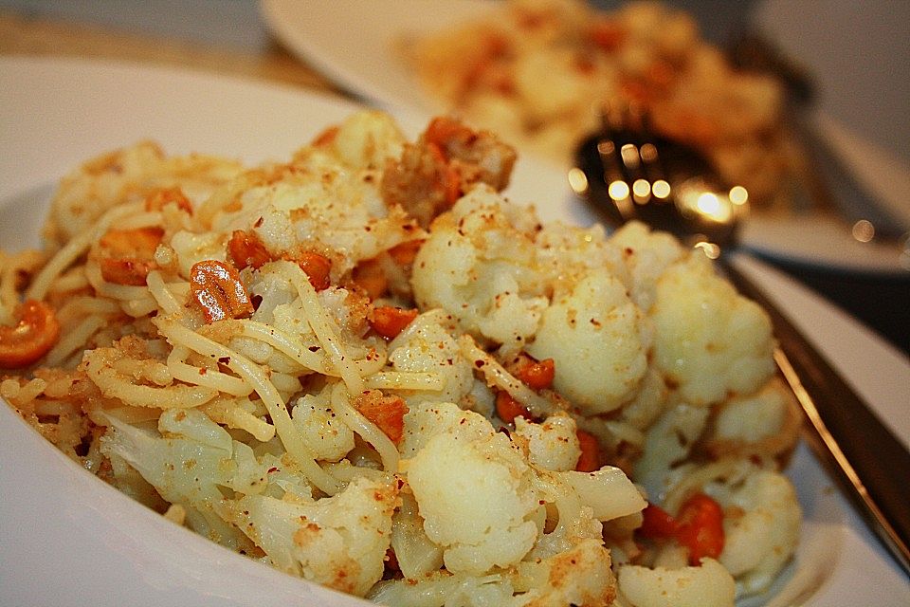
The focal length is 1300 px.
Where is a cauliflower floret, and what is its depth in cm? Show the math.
Position in the image: (325, 532)
Opposite edges: (223, 515), (390, 536)
Size in the image = √((390 - 223)² + (536 - 515)²) = 168 px
Real size ≈ 2.9 cm
Distance = focal length · real size / size in the image = 1300 · 2.9 / 168 = 22.4 cm
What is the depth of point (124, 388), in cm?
23.6
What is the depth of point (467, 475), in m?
0.223
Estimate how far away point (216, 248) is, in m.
0.254
